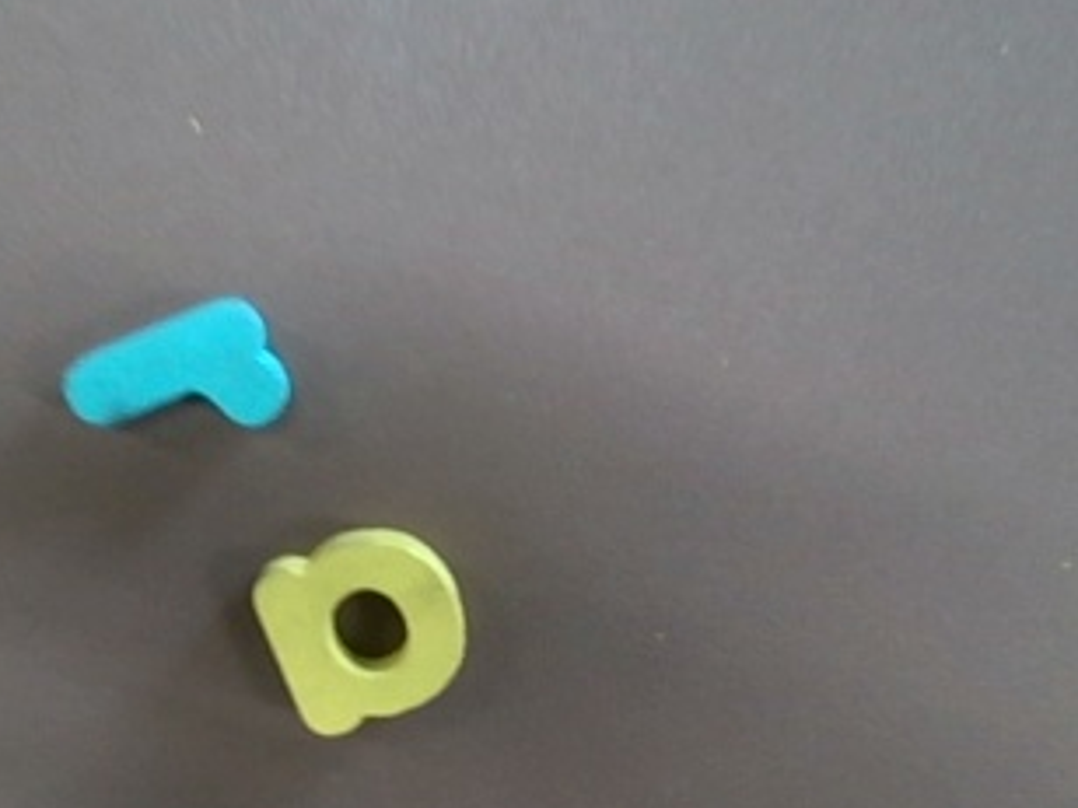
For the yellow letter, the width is 2.5 cm.
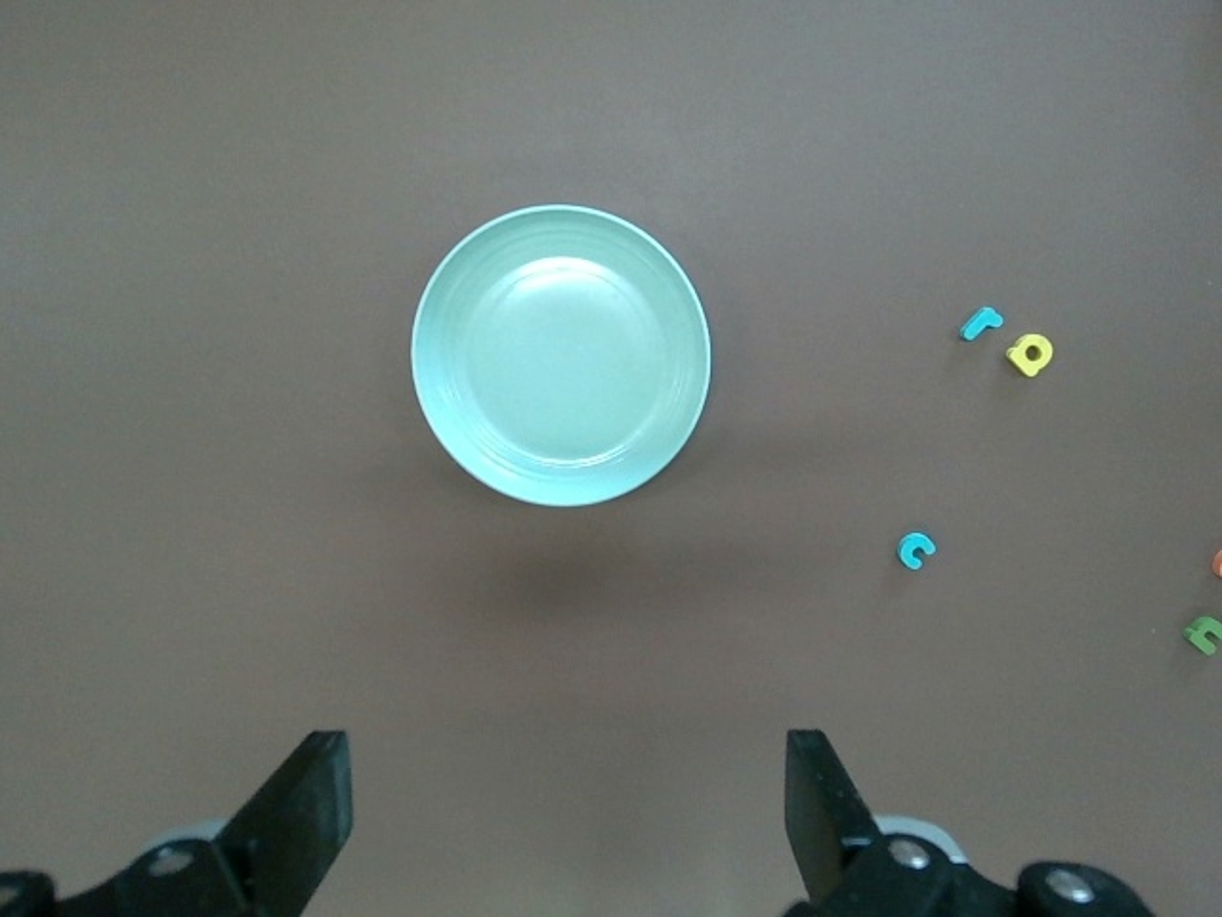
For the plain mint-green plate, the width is 19.5 cm.
